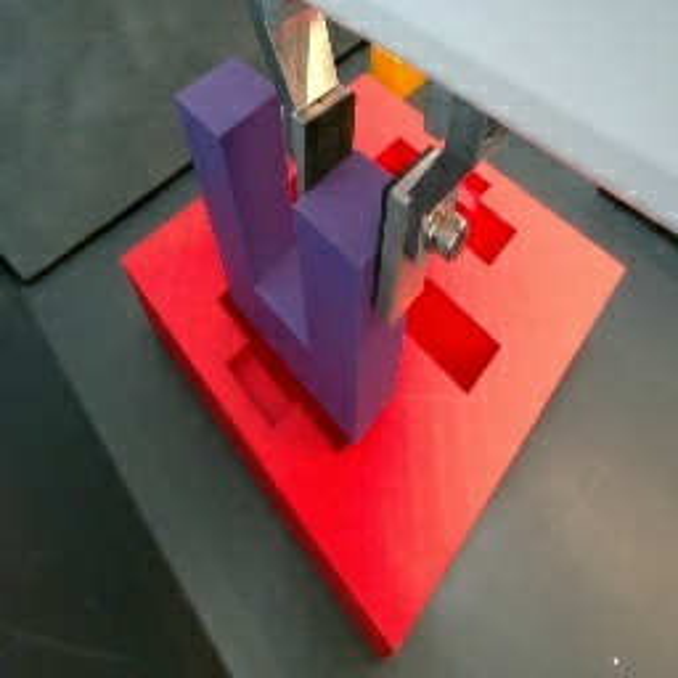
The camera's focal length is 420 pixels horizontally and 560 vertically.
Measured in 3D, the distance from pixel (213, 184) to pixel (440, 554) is 6.3 in.
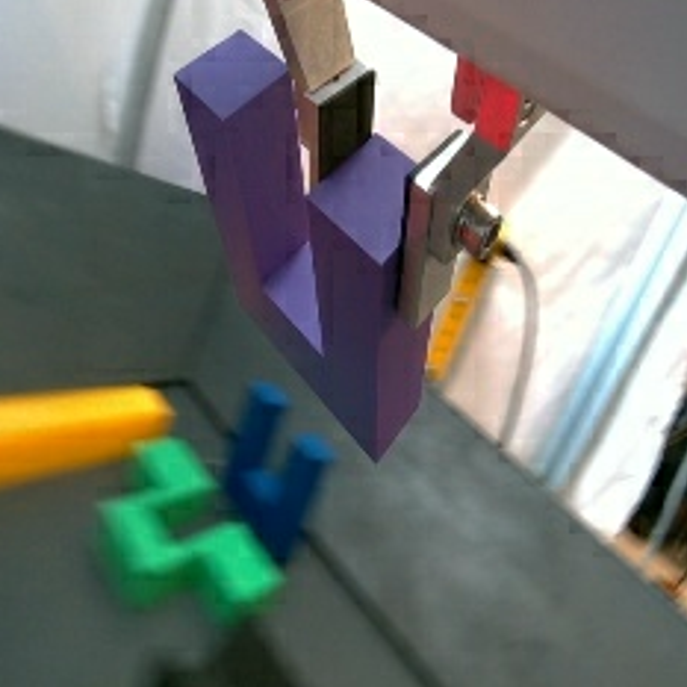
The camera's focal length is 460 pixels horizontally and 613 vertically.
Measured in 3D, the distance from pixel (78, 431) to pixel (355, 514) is 11.0 in.
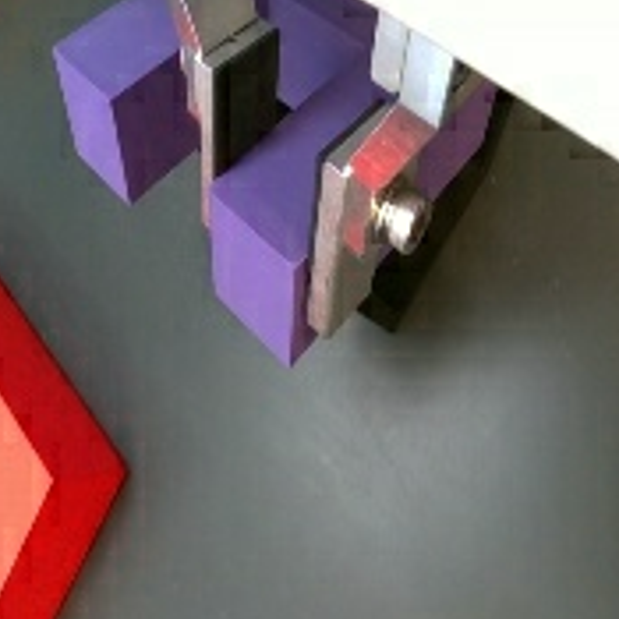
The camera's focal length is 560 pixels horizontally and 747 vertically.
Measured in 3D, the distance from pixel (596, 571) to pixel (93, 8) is 12.4 in.
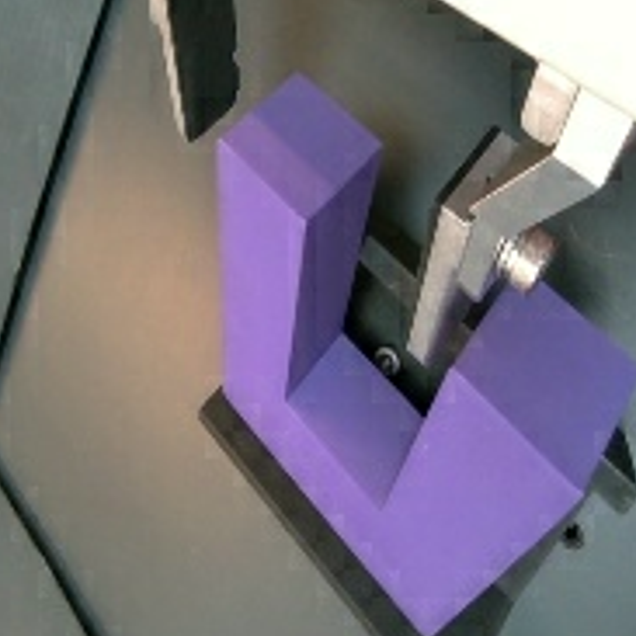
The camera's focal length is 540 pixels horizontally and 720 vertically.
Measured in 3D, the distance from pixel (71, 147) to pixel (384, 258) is 7.9 in.
